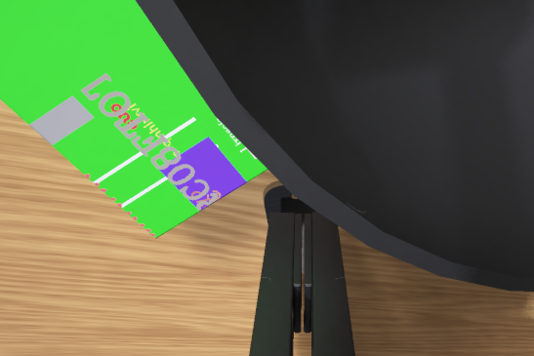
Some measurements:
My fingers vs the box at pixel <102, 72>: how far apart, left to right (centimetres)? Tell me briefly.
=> 4.1 cm to the left, roughly.
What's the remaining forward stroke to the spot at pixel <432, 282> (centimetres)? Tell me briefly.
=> About 1.7 cm, forward only.
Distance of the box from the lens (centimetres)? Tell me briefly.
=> Close to 8.9 cm.
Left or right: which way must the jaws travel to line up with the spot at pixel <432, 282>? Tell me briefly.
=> My answer: right.
